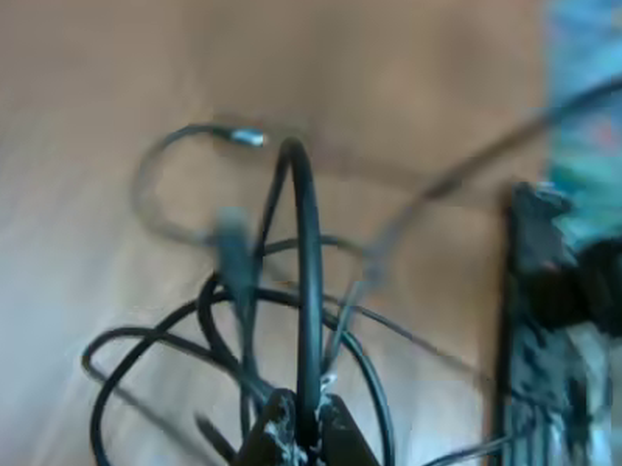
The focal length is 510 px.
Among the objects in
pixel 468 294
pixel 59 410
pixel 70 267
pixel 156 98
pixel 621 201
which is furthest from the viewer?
pixel 621 201

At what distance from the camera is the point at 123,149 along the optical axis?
0.417m

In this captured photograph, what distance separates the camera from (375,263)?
1.589ft

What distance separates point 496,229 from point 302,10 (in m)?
0.327

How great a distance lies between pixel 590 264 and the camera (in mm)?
407

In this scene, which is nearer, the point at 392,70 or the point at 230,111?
the point at 230,111

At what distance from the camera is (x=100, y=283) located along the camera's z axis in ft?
1.229

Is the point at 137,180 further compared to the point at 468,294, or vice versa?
the point at 468,294

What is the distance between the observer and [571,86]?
3.227 ft

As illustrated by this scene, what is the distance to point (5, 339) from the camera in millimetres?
338

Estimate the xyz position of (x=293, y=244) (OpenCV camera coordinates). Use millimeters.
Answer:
(-16, 11, 453)

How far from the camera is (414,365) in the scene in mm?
464

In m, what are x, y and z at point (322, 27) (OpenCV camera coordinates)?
(0.013, -0.228, 0.561)

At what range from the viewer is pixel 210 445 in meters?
0.369

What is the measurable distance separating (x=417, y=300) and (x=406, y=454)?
140 mm

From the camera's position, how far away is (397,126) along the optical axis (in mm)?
558

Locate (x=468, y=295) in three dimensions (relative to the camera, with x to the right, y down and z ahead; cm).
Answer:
(16.3, 6.5, 52.0)

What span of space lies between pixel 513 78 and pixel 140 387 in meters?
0.604

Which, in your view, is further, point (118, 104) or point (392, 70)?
point (392, 70)

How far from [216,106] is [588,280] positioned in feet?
1.164

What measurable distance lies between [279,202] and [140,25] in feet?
0.677

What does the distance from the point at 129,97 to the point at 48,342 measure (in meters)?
0.213

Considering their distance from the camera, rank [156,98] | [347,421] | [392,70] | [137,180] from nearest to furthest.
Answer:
[347,421], [137,180], [156,98], [392,70]
